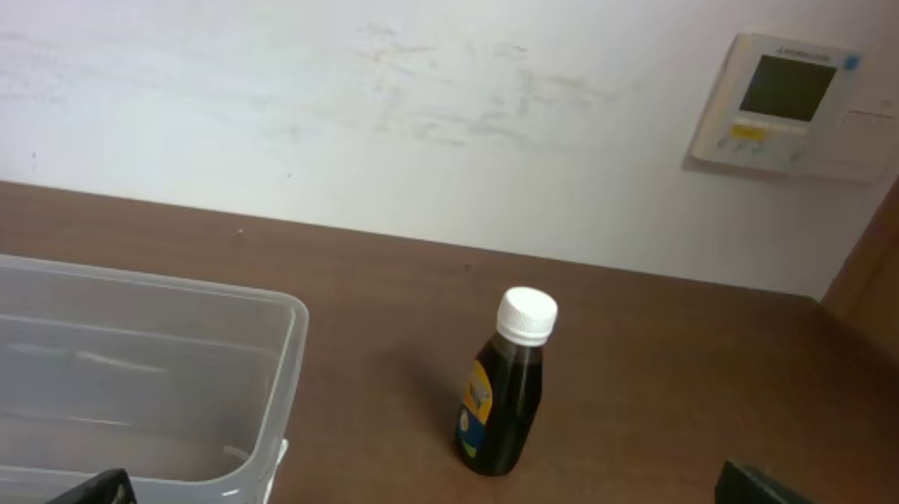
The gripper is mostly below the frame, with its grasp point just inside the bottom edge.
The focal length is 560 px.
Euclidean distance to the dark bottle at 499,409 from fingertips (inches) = 9
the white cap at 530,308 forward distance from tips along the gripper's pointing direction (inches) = 8
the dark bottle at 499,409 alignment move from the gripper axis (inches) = right: 2; down: 5
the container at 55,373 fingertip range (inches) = 11
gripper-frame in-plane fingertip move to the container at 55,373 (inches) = left: 7; down: 4
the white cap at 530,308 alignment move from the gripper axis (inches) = right: 3; down: 2
